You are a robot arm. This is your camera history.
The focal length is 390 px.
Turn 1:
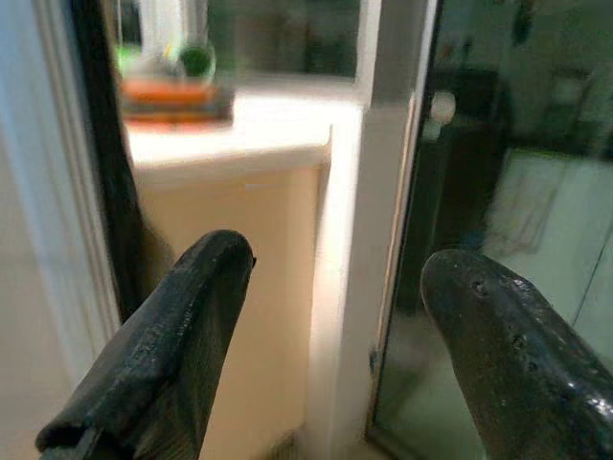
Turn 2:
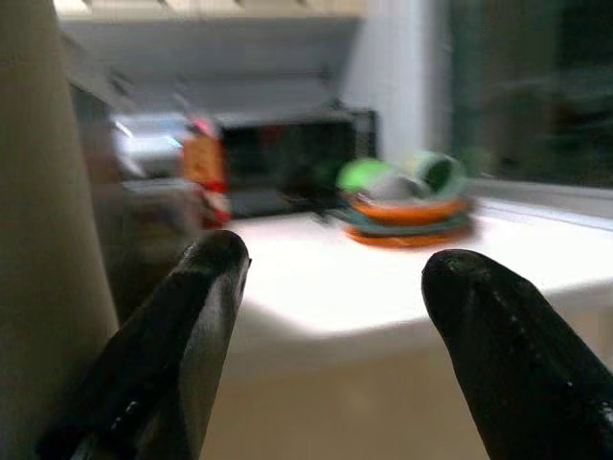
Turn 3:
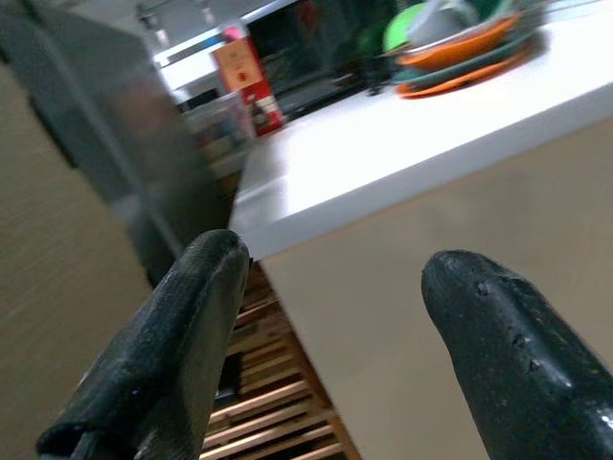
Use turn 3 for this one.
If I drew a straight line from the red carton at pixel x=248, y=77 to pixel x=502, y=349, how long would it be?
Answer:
About 90.6 cm.
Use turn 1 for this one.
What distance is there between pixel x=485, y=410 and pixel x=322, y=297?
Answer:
Roughly 70.9 cm in a straight line.
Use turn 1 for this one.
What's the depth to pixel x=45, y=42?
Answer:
16.7 cm from the camera.
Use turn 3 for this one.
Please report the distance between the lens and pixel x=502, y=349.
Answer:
About 6.6 cm from the camera.
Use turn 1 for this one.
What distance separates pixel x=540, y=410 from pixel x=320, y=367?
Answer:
80.4 cm
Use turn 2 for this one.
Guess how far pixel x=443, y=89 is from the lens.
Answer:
Roughly 86.1 cm from the viewpoint.
